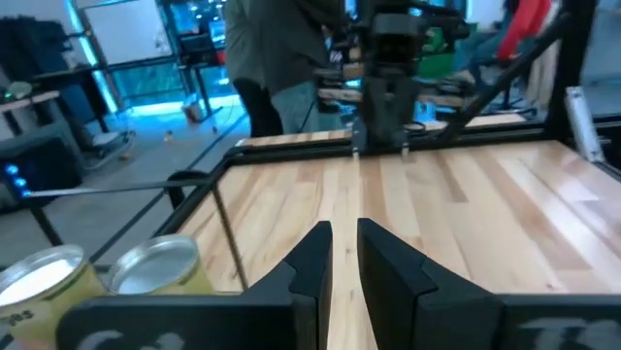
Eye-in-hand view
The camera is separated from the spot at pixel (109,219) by 2.47 m.
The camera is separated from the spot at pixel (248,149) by 0.82 m.
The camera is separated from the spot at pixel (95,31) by 4.28 m.
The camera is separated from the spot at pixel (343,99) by 0.39 m.
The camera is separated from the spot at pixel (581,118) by 0.59 m.
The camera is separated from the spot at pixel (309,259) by 0.07 m.
